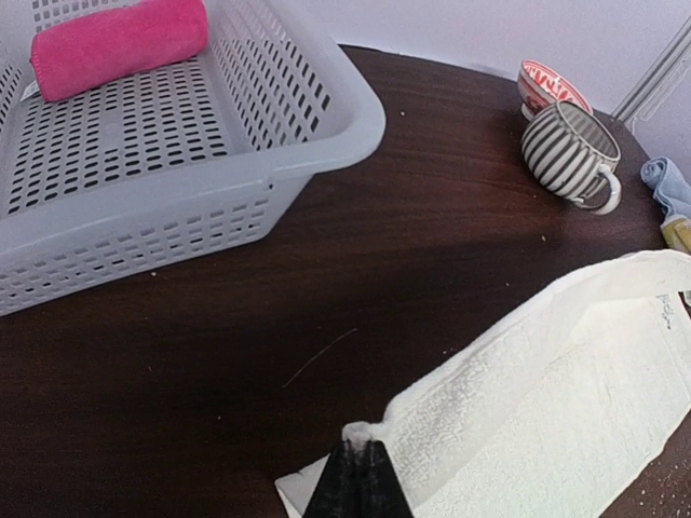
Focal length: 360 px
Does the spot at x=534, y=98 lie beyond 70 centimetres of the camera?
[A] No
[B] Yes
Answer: [A] No
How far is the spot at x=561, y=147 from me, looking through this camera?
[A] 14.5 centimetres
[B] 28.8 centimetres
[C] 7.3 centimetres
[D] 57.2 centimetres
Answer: [B] 28.8 centimetres
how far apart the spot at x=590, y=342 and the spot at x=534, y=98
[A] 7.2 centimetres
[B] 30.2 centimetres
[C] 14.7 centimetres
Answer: [B] 30.2 centimetres
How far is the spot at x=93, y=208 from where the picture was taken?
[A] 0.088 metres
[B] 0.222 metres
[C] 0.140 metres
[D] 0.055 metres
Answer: [A] 0.088 metres
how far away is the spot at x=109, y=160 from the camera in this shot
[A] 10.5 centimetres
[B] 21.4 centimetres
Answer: [B] 21.4 centimetres
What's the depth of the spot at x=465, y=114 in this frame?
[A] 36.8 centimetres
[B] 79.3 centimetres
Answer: [A] 36.8 centimetres
